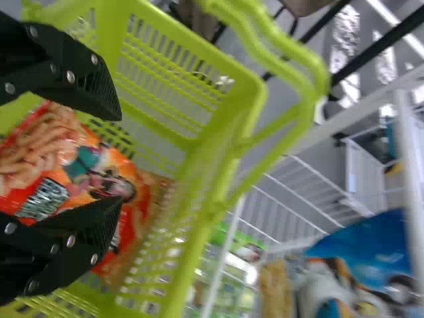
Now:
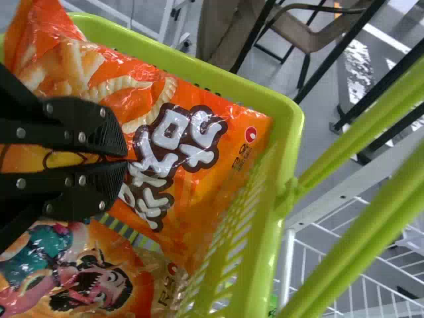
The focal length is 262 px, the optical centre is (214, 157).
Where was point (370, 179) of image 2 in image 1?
[303, 145]
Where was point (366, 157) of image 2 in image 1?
hidden
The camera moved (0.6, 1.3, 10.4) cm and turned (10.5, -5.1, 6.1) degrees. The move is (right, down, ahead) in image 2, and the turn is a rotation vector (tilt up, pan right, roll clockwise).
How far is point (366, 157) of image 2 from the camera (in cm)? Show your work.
Same point in image 1: hidden, so can't triangulate
Estimated depth ~ 181.3 cm
